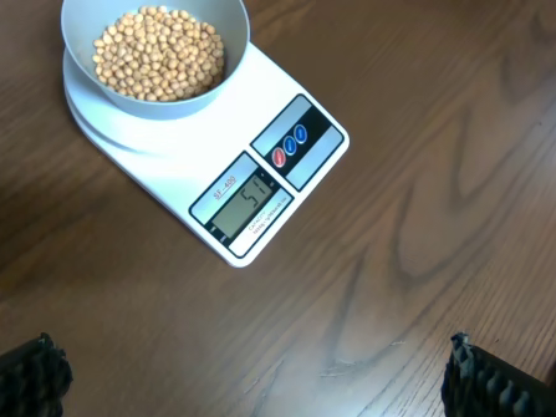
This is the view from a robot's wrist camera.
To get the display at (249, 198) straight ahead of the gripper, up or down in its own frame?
down

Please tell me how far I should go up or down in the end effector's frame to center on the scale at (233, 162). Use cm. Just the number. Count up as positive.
-2

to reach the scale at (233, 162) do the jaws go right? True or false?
false

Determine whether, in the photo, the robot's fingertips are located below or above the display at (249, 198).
below

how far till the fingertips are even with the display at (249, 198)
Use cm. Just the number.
22

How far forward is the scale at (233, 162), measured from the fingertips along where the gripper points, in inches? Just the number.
9

